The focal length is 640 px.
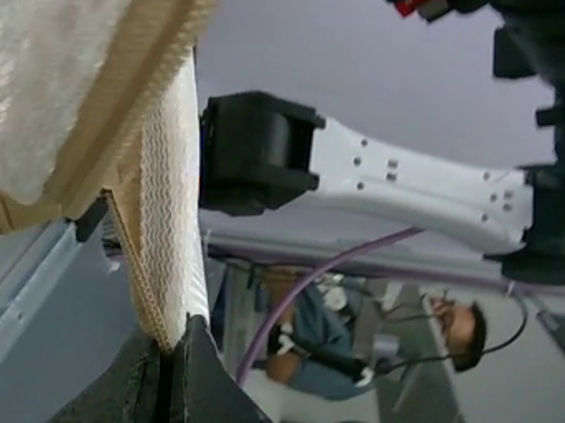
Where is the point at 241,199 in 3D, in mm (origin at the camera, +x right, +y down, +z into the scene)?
(-30, -8, 465)

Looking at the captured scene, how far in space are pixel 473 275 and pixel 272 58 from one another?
0.376 meters

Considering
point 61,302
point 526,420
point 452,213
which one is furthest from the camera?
point 526,420

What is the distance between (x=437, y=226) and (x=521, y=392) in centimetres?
241.4

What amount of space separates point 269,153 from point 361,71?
355mm

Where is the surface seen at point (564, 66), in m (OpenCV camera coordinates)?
(0.114, -0.059, 0.272)

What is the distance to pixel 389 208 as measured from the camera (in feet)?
1.644

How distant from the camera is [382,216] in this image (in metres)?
0.512

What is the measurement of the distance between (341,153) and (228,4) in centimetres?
34.3

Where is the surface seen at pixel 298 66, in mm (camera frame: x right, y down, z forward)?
(19, -174, 776)

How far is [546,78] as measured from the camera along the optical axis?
28.7 cm

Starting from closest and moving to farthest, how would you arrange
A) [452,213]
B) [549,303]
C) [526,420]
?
[452,213] → [549,303] → [526,420]

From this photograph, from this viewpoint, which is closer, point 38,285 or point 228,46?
point 38,285

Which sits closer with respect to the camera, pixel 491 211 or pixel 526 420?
pixel 491 211

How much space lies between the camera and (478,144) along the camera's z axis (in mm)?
811

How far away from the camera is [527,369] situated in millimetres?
2614

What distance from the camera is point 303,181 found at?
1.530ft

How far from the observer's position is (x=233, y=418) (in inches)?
3.33

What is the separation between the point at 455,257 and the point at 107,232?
1.637 feet

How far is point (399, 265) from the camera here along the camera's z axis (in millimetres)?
849

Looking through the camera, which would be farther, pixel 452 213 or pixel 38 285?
pixel 452 213

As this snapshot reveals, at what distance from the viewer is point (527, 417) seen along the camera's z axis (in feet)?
8.957

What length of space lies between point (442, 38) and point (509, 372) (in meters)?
2.178
